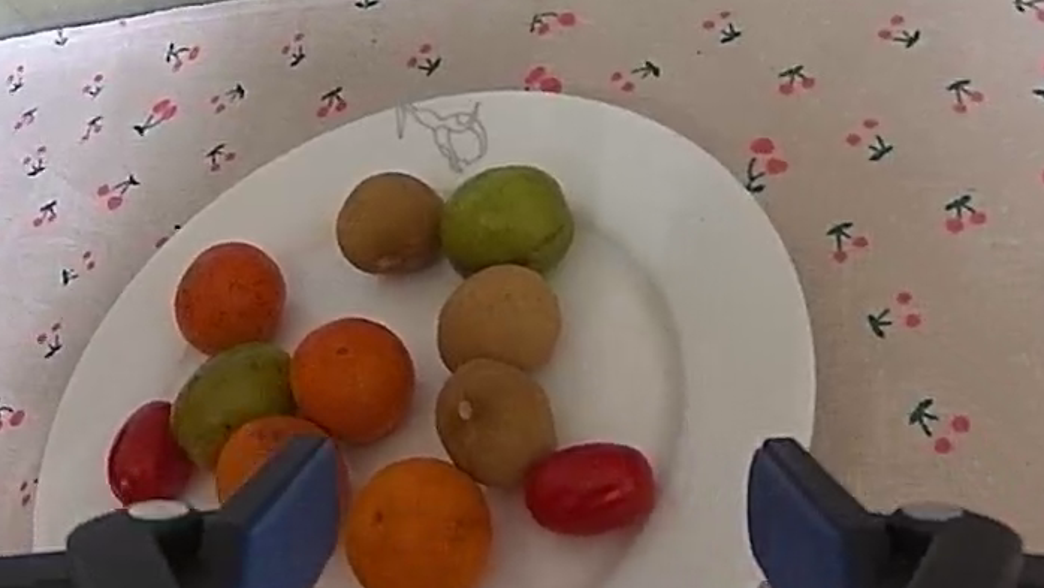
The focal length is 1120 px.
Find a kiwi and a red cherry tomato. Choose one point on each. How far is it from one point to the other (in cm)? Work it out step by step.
Kiwi: at (491, 410), depth ~ 23.6 cm
Red cherry tomato: at (591, 485), depth ~ 22.7 cm
Gap in the image plane ~ 2.5 cm
Depth gap = 23.6 - 22.7 = 0.9 cm
Distance = sqrt(gap in the image plane**2 + depth gap**2) = sqrt(2.5**2 + 0.9**2) = 2.7 cm
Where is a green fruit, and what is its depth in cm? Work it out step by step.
Location: (507, 214)
Edge pixels: (441, 220), (571, 218)
Size in pixels = sqrt((571 - 441)**2 + (220 - 218)**2) = 130 px
Real size ~ 3.3 cm
Distance = focal length * real size / size in pixels = 1120 * 3.3 / 130 = 28.4 cm
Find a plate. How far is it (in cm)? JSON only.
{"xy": [682, 356], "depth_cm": 25.3}
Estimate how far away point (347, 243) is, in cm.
29.4
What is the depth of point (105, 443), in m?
0.285
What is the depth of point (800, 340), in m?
0.238
